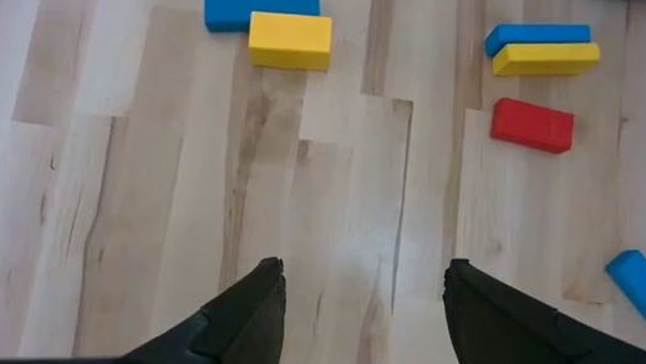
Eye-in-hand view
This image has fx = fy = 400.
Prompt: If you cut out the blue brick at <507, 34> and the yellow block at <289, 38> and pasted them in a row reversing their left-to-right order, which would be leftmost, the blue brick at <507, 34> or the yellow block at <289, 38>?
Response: the blue brick

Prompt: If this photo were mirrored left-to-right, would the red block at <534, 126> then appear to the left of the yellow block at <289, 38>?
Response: yes

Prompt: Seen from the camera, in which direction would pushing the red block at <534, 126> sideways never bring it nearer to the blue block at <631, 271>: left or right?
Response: left

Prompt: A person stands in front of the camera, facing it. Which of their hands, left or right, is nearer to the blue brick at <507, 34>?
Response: left

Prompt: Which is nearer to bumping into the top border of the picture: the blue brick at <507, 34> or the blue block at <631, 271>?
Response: the blue brick

